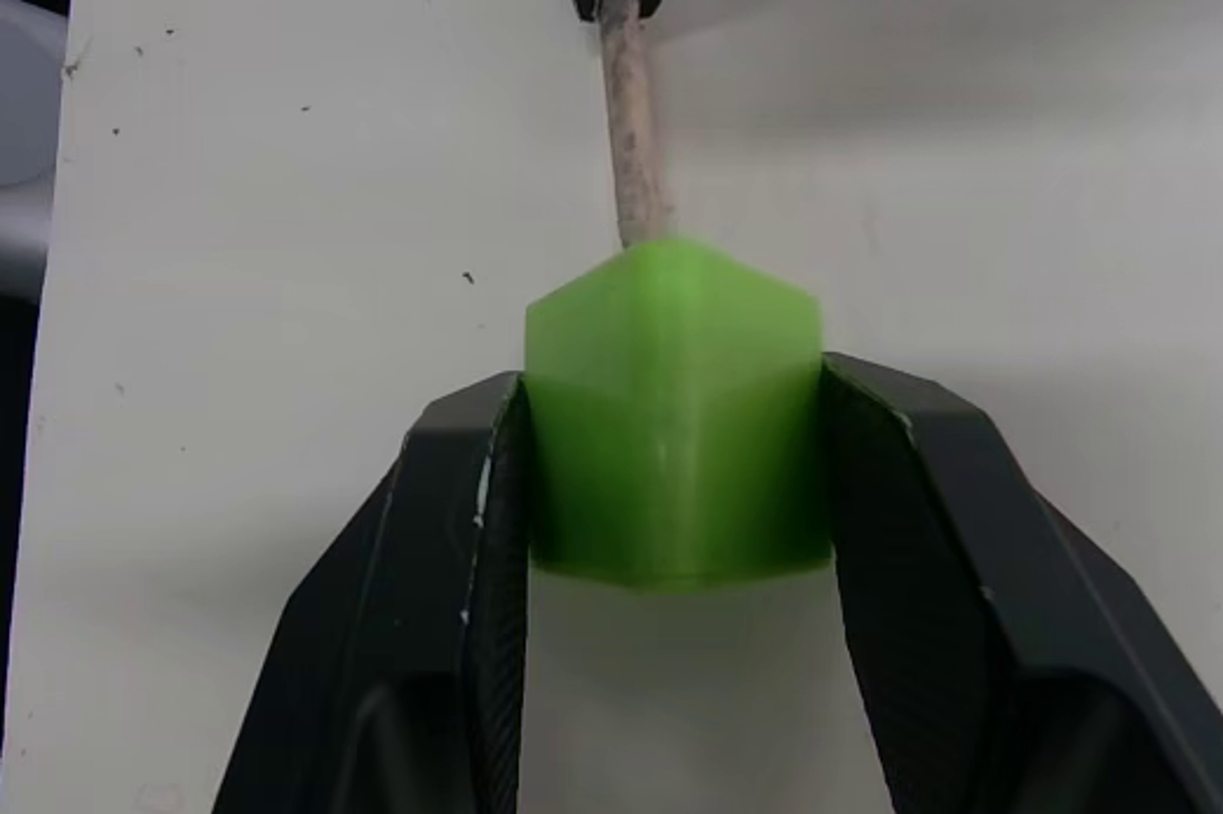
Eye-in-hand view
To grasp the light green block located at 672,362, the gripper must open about 1 inch.
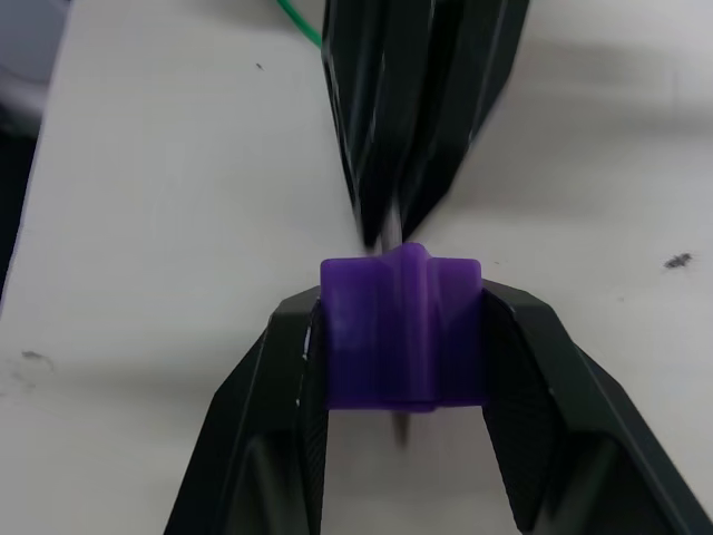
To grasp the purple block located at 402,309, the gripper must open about 1 inch.
